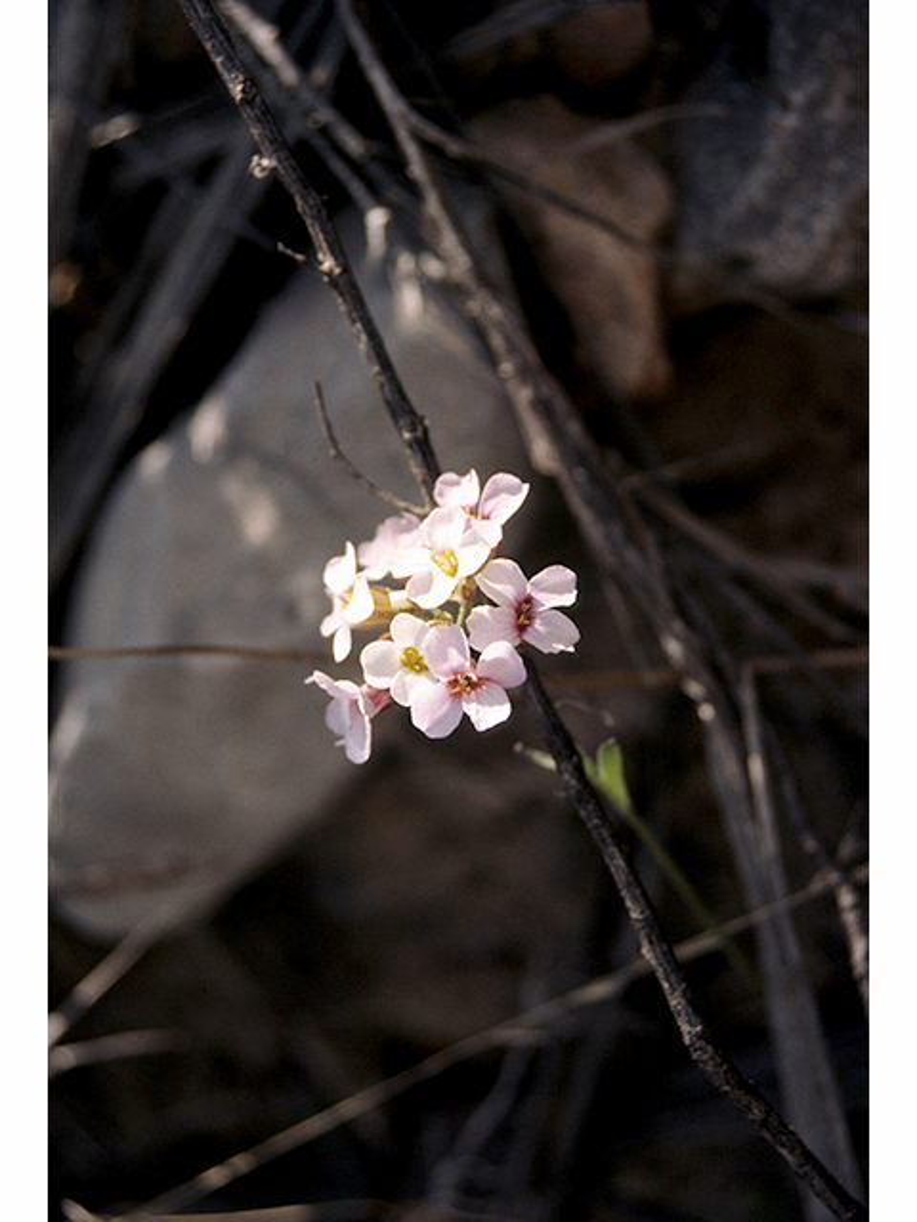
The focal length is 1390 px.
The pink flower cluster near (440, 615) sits 17.5cm from the camera.
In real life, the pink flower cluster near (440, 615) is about 3.8cm long.
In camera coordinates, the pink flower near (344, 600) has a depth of 18.5cm.
